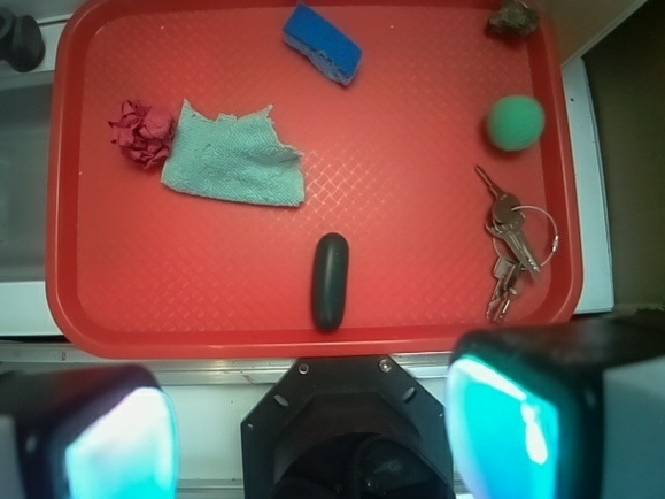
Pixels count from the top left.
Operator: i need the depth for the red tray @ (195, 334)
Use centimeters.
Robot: 29.5 cm
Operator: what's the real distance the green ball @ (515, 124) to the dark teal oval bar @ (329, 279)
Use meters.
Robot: 0.191 m
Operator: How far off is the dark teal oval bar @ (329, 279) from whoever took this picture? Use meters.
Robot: 0.287 m
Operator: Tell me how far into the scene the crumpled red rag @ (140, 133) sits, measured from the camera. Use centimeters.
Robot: 29.2 cm
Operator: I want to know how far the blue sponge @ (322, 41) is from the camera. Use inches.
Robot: 12.1 in
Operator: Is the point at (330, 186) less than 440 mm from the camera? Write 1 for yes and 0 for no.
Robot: 1
